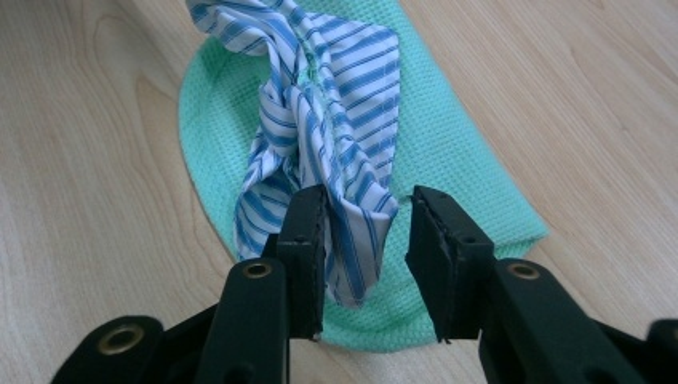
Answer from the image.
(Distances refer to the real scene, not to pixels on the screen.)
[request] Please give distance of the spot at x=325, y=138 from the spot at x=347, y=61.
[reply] 2.6 inches
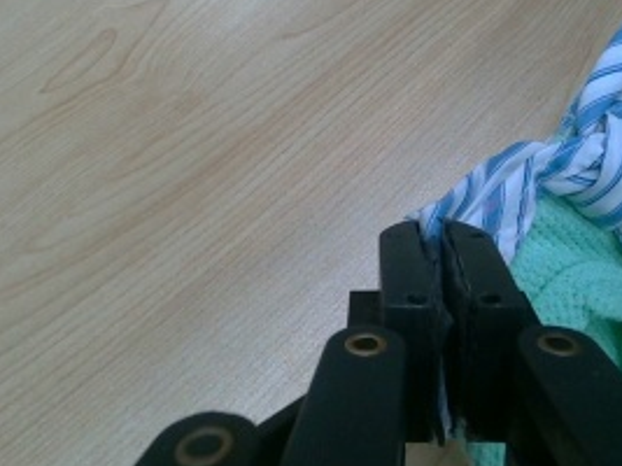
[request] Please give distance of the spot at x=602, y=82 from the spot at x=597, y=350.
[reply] 3.0 inches
